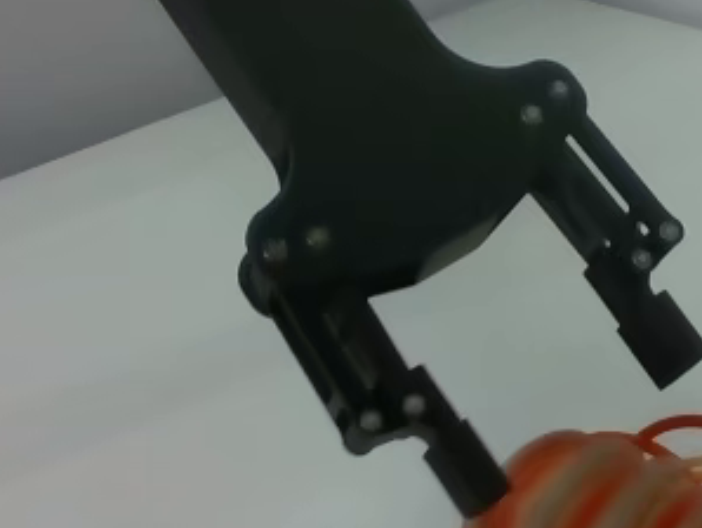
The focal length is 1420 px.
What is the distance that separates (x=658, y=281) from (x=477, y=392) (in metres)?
0.095

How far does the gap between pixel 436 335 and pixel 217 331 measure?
0.360ft

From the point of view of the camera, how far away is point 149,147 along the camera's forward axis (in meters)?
0.908

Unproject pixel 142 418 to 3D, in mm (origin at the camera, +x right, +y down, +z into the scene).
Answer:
(-83, 62, 580)

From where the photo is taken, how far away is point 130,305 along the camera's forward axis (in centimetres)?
68.7

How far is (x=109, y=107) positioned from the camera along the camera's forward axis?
96.5cm

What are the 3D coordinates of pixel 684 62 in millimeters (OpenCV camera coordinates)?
(188, -114, 793)

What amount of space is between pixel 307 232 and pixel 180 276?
42.9cm

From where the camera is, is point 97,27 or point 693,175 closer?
point 693,175

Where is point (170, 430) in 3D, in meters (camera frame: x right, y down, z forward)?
(-0.070, 0.065, 0.563)

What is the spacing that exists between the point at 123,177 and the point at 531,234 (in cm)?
31.7

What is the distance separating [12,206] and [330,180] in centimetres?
62.0

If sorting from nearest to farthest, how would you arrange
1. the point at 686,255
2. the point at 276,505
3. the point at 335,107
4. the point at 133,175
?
the point at 335,107 → the point at 276,505 → the point at 686,255 → the point at 133,175

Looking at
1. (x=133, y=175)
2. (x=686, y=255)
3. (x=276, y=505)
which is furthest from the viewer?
(x=133, y=175)

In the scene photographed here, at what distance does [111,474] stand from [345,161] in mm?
295

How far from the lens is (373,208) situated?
279mm

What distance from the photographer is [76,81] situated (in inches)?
37.51

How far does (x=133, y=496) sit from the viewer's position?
1.725ft

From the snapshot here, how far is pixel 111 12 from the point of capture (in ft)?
3.102

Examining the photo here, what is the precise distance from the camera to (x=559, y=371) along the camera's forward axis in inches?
20.63

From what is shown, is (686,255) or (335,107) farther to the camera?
(686,255)

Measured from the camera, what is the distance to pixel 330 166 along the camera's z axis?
28.1 cm
